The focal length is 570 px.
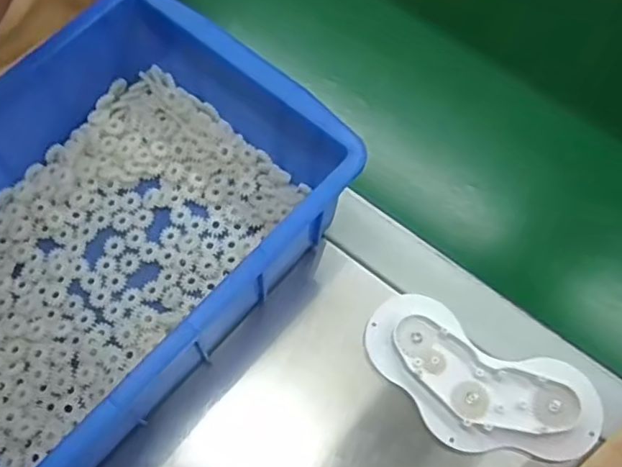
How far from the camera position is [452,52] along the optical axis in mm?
1255

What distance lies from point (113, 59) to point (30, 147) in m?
0.085

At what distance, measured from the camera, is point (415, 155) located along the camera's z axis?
135.6 cm

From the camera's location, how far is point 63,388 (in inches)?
13.48

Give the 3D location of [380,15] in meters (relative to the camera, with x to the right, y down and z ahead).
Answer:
(0.138, -0.447, 1.264)

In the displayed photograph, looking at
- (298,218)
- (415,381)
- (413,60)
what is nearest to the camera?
(298,218)

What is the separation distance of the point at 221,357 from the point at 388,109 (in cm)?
104.9

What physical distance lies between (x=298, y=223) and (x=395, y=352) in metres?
0.111

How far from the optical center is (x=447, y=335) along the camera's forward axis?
0.372m

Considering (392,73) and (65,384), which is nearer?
(65,384)

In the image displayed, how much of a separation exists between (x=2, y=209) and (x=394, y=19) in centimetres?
104.0

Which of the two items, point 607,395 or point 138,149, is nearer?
point 607,395

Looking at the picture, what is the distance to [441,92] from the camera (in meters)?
1.300

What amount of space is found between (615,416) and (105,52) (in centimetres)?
41.0

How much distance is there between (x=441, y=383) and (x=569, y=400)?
7.7 centimetres

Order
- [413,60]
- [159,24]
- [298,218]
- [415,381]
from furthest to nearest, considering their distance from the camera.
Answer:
[413,60]
[159,24]
[415,381]
[298,218]

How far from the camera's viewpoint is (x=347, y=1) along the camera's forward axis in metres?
1.267

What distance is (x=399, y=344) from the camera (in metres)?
0.366

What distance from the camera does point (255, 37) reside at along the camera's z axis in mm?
1329

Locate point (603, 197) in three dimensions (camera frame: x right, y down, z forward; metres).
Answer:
(0.538, -0.060, 1.118)

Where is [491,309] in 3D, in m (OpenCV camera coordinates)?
(0.119, 0.052, 0.388)

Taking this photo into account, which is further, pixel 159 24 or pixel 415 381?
pixel 159 24

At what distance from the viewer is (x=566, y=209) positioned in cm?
118.8
